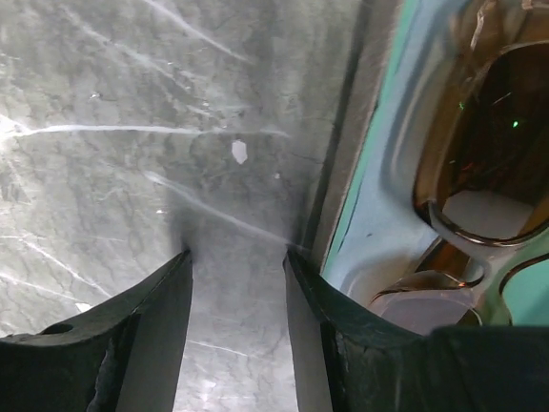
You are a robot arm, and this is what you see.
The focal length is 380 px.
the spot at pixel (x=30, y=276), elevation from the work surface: 0 millimeters.
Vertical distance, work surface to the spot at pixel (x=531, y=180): 30 millimeters.
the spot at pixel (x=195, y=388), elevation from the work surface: 0 millimeters.
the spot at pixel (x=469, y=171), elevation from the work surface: 25 millimeters.
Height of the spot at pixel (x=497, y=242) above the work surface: 31 millimeters.
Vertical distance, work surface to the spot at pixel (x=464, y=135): 21 millimeters.
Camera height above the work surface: 110 millimeters.
